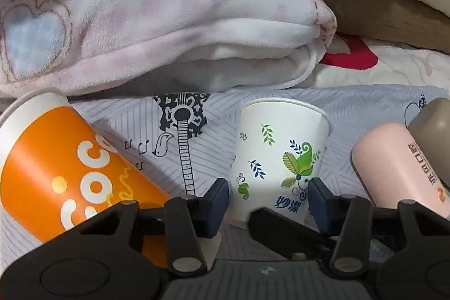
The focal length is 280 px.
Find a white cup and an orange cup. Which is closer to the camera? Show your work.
White cup: at (281, 138), depth: about 16.3 cm
Orange cup: at (50, 172), depth: about 10.2 cm
Depths: 10.2 < 16.3
Closer: orange cup
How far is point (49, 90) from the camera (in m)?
0.125
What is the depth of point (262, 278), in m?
0.057
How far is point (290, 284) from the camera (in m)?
0.055
